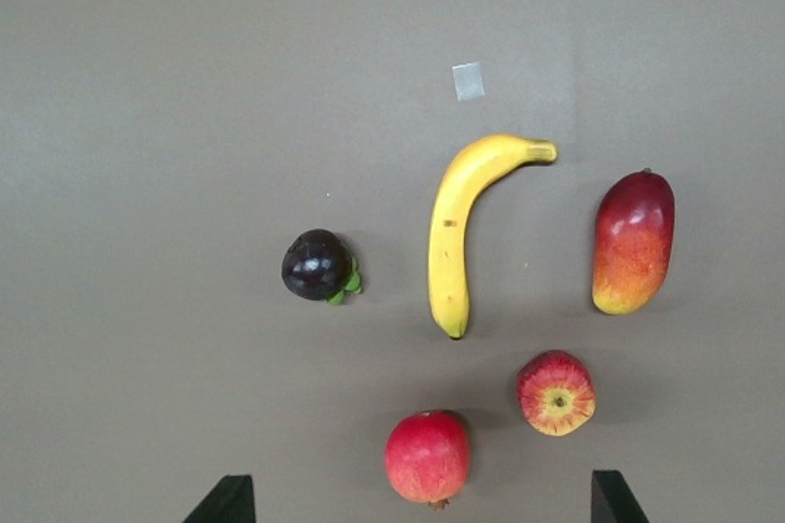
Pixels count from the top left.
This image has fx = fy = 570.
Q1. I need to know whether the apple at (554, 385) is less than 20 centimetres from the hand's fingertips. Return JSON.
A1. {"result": false}

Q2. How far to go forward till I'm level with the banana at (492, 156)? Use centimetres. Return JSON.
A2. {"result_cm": 32.5}

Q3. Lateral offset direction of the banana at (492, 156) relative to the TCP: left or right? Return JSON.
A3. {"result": "right"}

